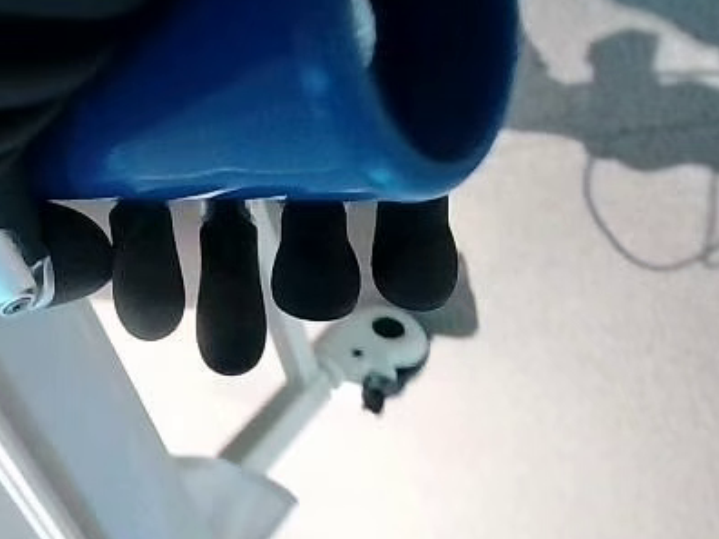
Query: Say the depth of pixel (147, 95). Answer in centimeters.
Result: The camera is 6.3cm from pixel (147, 95).
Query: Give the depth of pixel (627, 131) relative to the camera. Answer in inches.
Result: Depth: 22.0in.
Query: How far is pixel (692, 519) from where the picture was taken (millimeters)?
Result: The camera is 650mm from pixel (692, 519).
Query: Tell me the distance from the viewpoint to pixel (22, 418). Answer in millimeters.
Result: I'd estimate 197mm.
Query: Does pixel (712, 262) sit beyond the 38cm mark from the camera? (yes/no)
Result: Yes.
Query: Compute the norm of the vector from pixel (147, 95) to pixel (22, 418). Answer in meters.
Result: I'd say 0.186m.
